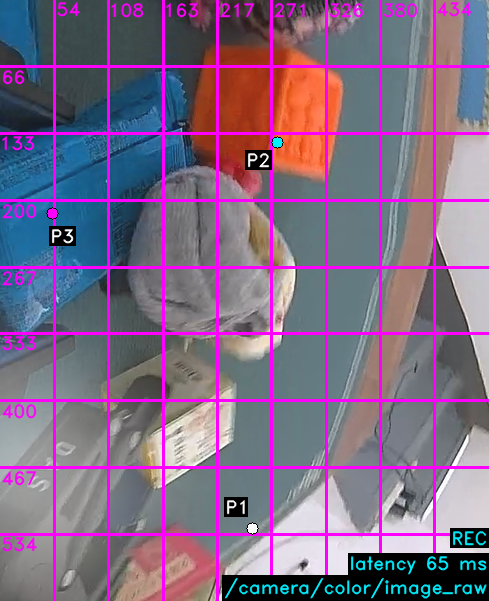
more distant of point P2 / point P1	point P1
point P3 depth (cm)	9.7
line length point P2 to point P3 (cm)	11.3
